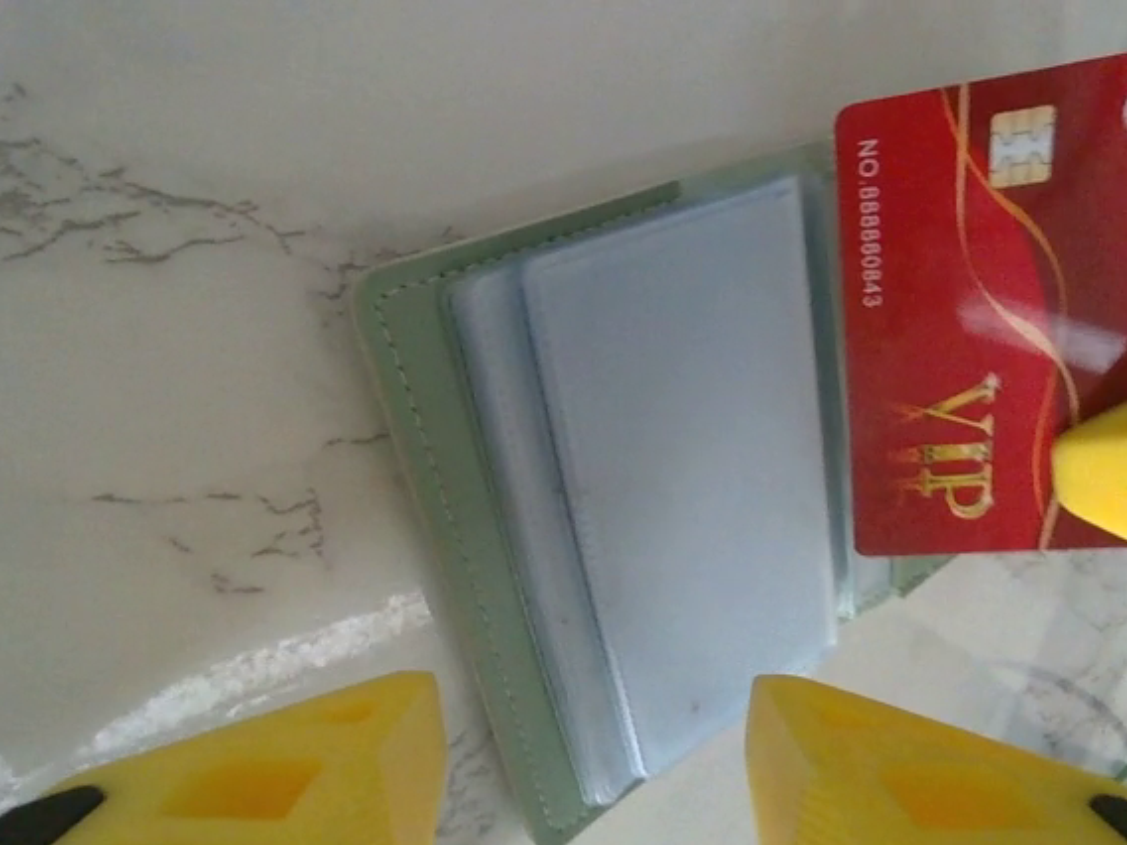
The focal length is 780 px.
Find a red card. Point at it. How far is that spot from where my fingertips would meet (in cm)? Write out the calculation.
Where the fingertips would meet: at (596, 714), depth ≈ 9.5 cm
Red card: at (1024, 213), depth ≈ 12.0 cm
Ahead = object depth - fingertip depth = 12.0 - 9.5 = 2.5 cm
Right of the fingertips ≈ 6.7 cm
Down from the fingertips ≈ -7.0 cm
Total distance = √(ahead² + right² + down²) = √(2.5² + 6.7² + (-7.0)²) = 10.0 cm
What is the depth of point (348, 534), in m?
0.110
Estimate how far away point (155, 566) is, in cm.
9.7
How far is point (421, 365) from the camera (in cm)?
10.5
